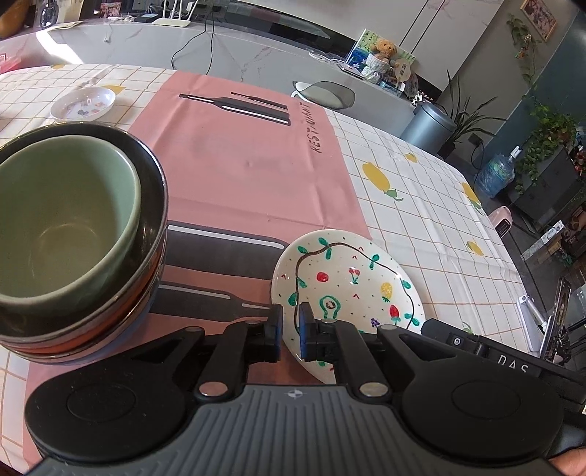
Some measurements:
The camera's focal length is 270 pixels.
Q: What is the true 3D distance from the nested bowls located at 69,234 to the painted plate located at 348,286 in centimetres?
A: 20.3 cm
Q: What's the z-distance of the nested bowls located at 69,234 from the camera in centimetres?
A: 11.5 cm
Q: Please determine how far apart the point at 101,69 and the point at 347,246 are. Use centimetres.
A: 49.3 cm
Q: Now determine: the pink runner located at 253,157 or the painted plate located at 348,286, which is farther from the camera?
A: the pink runner
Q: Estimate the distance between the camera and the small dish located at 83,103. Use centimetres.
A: 24.5 cm
